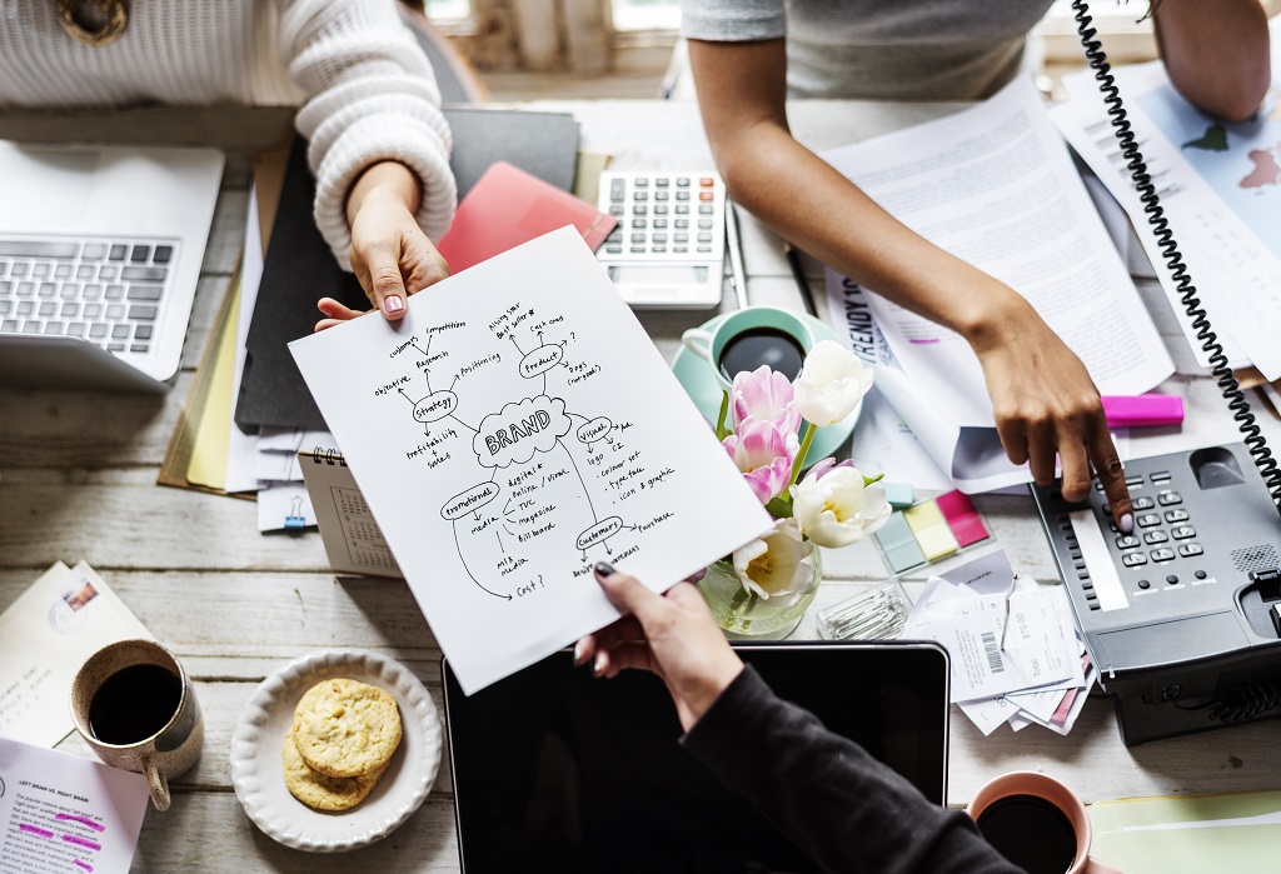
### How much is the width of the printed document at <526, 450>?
Around 21 cm.

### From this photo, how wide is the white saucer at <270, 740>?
Around 15 cm.

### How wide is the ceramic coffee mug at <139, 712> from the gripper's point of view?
Around 8 cm.

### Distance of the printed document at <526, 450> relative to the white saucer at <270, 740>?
Around 31 cm.

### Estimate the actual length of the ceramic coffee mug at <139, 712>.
Around 12 cm.

